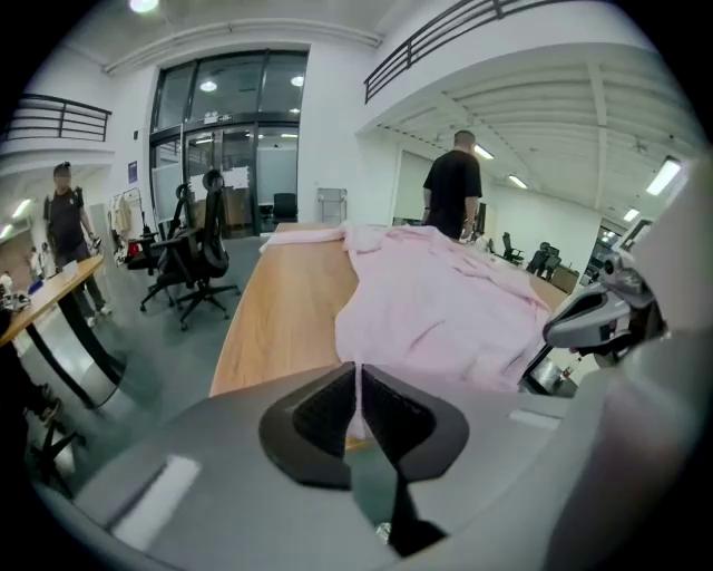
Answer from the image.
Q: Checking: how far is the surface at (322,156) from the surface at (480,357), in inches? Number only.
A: 158.8
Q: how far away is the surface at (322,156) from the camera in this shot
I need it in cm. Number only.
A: 301.9
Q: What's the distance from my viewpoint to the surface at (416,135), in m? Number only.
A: 3.114
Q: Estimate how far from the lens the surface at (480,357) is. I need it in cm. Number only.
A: 16.7
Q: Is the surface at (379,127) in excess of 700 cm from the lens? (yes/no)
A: No.
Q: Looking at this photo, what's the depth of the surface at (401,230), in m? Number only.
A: 0.762
